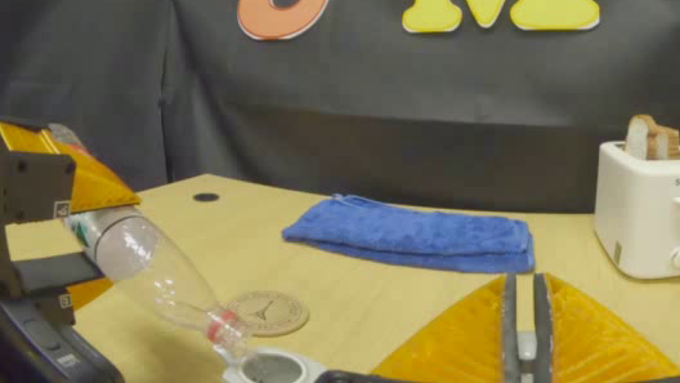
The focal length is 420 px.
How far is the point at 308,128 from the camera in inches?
32.88

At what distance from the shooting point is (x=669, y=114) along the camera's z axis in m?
0.465

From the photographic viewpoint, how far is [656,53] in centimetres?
44.1

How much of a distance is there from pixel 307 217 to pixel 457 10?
1.541ft

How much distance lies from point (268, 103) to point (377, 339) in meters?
0.635

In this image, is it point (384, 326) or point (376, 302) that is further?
point (376, 302)

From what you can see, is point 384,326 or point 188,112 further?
point 188,112

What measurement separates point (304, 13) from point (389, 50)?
0.234 metres

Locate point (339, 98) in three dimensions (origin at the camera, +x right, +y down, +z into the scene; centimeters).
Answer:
(-0.5, -19.6, 77.8)

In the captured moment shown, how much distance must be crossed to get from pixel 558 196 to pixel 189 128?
906 mm

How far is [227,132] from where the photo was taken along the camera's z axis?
100.3 centimetres

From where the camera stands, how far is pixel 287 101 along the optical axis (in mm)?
844

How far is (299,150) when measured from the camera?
0.869 meters

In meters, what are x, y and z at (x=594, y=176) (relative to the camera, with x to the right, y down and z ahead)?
(0.405, -0.015, 0.574)

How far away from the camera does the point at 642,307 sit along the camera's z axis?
33.9cm

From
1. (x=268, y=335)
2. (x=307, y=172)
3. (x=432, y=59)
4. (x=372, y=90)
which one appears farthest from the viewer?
(x=307, y=172)

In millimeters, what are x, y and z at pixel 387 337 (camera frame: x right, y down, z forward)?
(31, 163, 391)

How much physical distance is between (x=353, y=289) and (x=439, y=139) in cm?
34.9

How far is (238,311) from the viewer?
43.6 cm

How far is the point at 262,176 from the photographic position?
965mm

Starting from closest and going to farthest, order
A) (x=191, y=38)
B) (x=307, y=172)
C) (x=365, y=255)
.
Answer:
(x=365, y=255) < (x=307, y=172) < (x=191, y=38)

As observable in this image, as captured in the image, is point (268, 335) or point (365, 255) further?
point (365, 255)

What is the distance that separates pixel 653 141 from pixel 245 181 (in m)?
0.879
